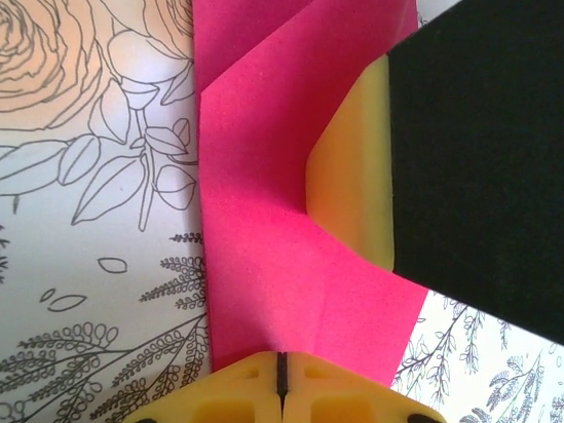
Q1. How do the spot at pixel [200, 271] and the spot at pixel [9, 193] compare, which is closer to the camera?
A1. spot at pixel [9, 193]

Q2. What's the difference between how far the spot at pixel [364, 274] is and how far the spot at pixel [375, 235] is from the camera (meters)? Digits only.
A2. 0.049

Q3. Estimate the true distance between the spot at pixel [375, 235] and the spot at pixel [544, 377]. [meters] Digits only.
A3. 0.195

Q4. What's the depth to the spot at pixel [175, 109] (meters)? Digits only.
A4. 0.087

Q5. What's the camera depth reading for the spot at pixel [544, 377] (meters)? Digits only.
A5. 0.199

